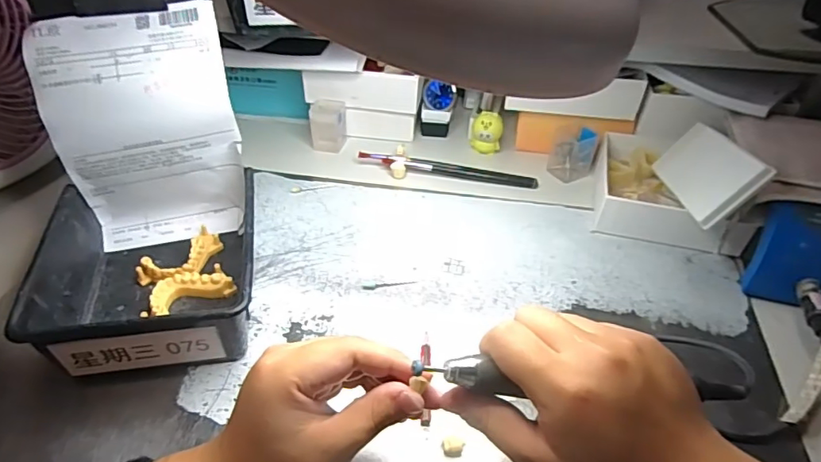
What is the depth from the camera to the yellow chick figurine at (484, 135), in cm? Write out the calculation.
Opposite edges: (486, 109), (486, 155)
Physical size across the line of sight ~ 5.1 cm
Size in pixels = 155 - 109 = 46 px
Focal length ~ 520 px
Depth = focal length * physical size / size in pixels = 520 * 5.1 / 46 = 57.7 cm
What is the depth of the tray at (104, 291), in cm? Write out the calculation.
Opposite edges: (17, 289), (252, 288)
Physical size across the line of sight ~ 19.3 cm
Size in pixels = sqrt((252 - 17)**2 + (289 - 288)**2) = 235 px
Depth = focal length * physical size / size in pixels = 520 * 19.3 / 235 = 42.7 cm
